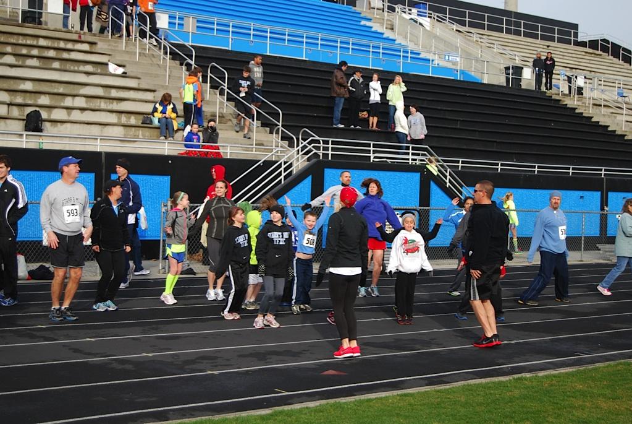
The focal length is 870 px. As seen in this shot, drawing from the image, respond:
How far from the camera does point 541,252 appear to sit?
1490 centimetres

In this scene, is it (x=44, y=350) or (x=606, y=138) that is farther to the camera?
(x=606, y=138)

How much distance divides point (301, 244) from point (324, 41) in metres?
21.7

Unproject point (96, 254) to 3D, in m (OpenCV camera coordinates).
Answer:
(-3.17, 0.61, 12.51)

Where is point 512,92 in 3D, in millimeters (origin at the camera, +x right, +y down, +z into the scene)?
(7245, -4397, 31953)

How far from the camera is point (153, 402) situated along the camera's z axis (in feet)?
25.8

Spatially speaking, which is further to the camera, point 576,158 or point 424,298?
point 576,158

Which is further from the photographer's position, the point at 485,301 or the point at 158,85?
the point at 158,85

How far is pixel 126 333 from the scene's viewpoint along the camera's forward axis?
1115 centimetres

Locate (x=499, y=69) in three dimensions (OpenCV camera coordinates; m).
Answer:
(7.27, -5.63, 34.31)

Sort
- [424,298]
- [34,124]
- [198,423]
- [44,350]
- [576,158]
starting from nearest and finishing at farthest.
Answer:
[198,423]
[44,350]
[424,298]
[34,124]
[576,158]

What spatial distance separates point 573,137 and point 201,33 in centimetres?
1332

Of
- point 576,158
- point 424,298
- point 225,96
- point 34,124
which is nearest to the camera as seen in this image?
point 424,298

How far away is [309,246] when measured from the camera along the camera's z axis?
13.1m

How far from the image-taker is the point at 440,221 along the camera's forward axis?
13.7 m

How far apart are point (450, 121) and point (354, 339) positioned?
18589mm

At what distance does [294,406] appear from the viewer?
25.2 ft

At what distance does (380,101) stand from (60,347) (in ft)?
59.4

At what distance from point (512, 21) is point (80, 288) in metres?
35.9

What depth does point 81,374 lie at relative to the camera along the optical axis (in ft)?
29.1

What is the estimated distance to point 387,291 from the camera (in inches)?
628

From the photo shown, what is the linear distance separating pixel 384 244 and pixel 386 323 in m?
2.36

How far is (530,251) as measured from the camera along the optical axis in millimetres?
14508
